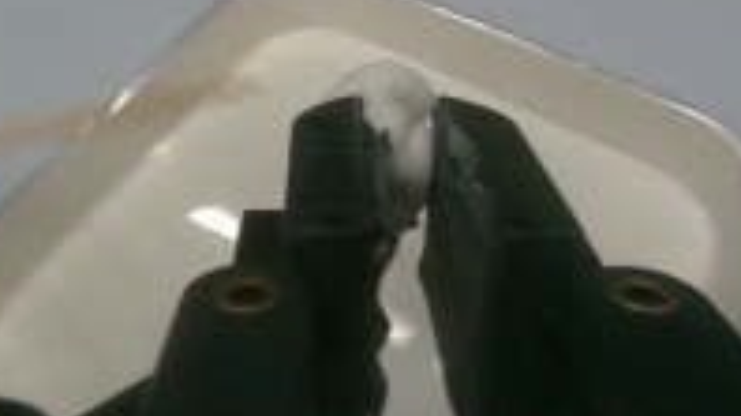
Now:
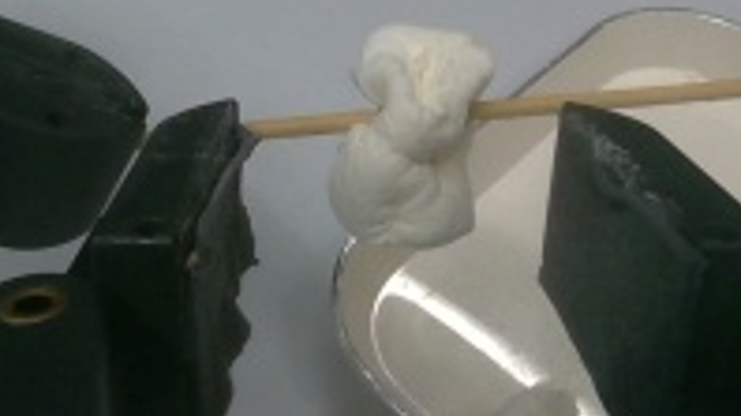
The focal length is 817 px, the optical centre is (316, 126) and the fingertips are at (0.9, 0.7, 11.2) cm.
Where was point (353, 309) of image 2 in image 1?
out of view
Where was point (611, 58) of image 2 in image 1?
[249, 27]
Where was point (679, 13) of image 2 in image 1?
out of view
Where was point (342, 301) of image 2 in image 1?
out of view
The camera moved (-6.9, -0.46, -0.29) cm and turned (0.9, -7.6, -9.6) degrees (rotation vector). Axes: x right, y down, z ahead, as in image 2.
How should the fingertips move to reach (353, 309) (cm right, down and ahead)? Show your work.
Same point in image 1: out of view, so can't triangulate
Estimated depth ≈ 18.7 cm
Right of the camera = (x - centre x) * depth / focal length = (353 - 316) * 18.7 / 817 = 0.8 cm
Down from the camera = (y - centre y) * depth / focal length = (309 - 126) * 18.7 / 817 = 4.2 cm
From the fingertips = (right, down, depth) - fingertips = (0.8, 4.2, 18.7) - (0.9, 0.7, 11.2) = (-0.1, 3.5, 7.5) cm
Between the fingers? no
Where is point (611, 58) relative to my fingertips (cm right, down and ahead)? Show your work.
Same point in image 1: (249, 27)
Lens distortion: small
Corrected for the turn = (249, 27) rotated by (-0.9, 7.6, 9.6) degrees = (373, 39)
Shift in x = 373 - 611 = -238 px
Pixels from centre = 373 - 316 = 57 px
Depth = (focal length * move right - pixels from centre * move ahead) / shift = (817 * (-6.9) - 57 * (-0.29)) / (-238) = (-5637.3 - (-16.53)) / (-238) = -5620.77 / (-238) = 23.6 cm
Right of the camera = (x - centre x) * depth / focal length = (611 - 316) * 23.6 / 817 = 8.5 cm
Down from the camera = (y - centre y) * depth / focal length = (58 - 126) * 23.6 / 817 = -2.0 cm
From the fingertips = (right, down, depth) - fingertips = (8.5, -2.0, 23.6) - (0.9, 0.7, 11.2) = (7.6, -2.7, 12.4) cm
Between the fingers? no
